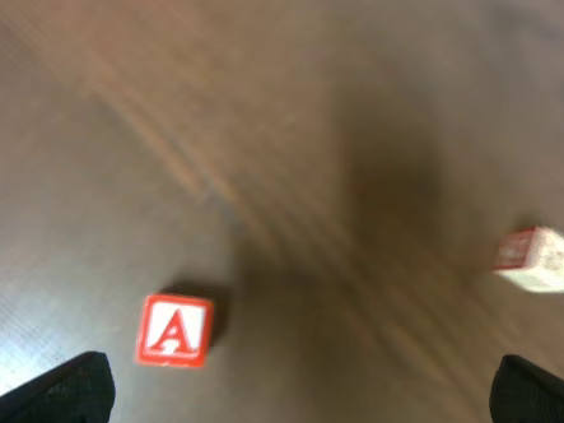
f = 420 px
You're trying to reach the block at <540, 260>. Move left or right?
Right.
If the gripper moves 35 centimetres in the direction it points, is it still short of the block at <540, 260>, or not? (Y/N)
N.
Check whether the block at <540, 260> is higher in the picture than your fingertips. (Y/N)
Y.
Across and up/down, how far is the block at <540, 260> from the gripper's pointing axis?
Right by 14.4 centimetres, down by 5.1 centimetres.
